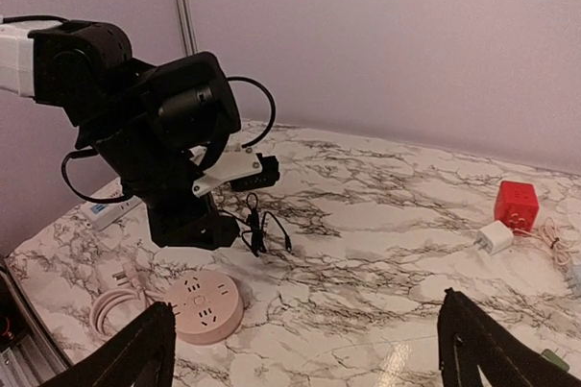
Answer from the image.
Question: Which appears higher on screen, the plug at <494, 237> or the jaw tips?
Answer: The plug at <494, 237>.

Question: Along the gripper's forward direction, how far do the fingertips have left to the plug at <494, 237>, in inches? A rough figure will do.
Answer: 10 in.

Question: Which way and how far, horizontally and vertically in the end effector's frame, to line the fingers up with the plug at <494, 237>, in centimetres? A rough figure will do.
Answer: 28 cm right, 20 cm down.

